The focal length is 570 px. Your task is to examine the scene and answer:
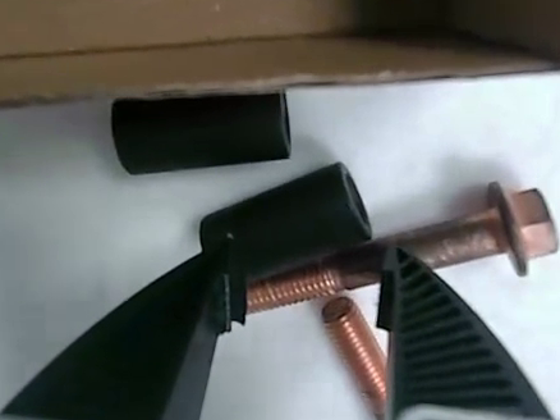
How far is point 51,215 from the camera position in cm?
13.5

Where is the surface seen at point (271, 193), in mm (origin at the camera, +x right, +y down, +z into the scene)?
(-2, -4, 128)

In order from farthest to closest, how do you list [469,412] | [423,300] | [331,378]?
[331,378], [423,300], [469,412]

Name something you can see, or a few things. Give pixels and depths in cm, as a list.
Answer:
- hex-head bolt [463, 236]: 12.5 cm

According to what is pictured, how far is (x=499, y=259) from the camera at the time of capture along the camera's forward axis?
0.438 feet

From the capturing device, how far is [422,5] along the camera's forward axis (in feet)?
0.361

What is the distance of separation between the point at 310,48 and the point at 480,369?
60 mm

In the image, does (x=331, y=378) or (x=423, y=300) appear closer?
(x=423, y=300)

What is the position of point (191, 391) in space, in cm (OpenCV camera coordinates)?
(-1.5, 3.0, 9.8)

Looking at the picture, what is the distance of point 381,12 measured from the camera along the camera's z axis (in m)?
0.111

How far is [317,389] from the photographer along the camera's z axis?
0.502 ft

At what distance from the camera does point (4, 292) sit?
0.145m

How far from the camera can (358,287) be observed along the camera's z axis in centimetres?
13.6

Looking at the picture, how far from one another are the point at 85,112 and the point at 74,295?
4.7 cm

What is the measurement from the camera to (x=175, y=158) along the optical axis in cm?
11.8

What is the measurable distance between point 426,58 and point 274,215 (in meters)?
0.055

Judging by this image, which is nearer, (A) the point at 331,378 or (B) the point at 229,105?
(B) the point at 229,105

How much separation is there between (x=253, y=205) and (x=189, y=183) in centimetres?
1.6
